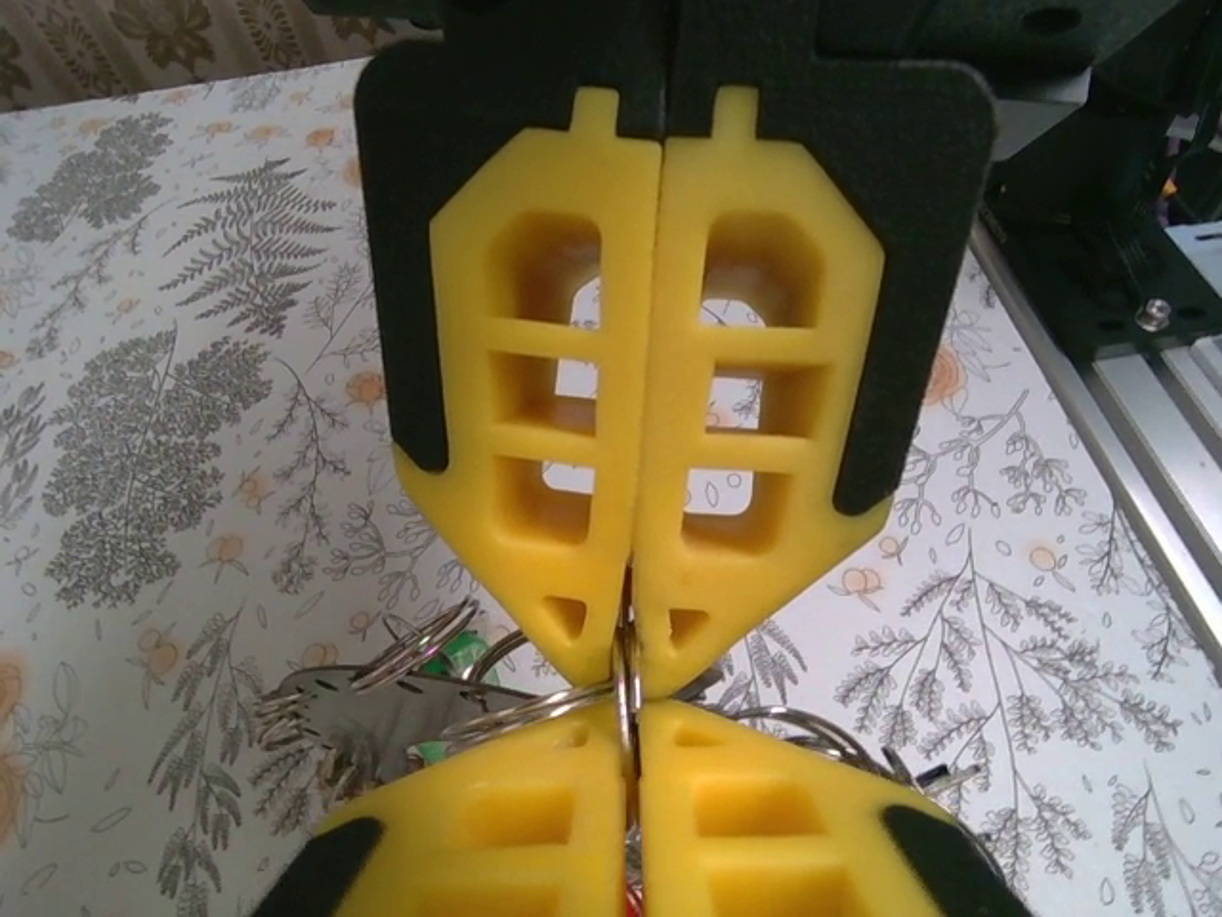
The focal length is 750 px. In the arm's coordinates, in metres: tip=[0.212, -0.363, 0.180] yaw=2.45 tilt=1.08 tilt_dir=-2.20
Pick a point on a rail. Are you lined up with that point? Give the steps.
Rail: pixel (1127, 480)
Spot straight below the gripper: (691, 885)
Offset right in the picture ~ 0.177 m
Offset up in the picture ~ 0.134 m
Picture right, in the arm's axes = (cos(yaw), sin(yaw)) = (cos(2.45), sin(2.45)) = (-0.770, 0.638)
Picture up, in the arm's axes = (-sin(yaw), cos(yaw)) = (-0.638, -0.770)
Move = offset right * picture right + offset up * picture up = 0.177 * (-0.770, 0.638) + 0.134 * (-0.638, -0.770) = (-0.222, 0.010) m
New position = tip + move = (0.212, -0.363) + (-0.222, 0.010) = (-0.010, -0.353) m
Distance to move = sqrt((-0.222)**2 + 0.010**2) = 0.222 m
Lined up (within 0.02 m)? 0.222 >= 0.02, so no
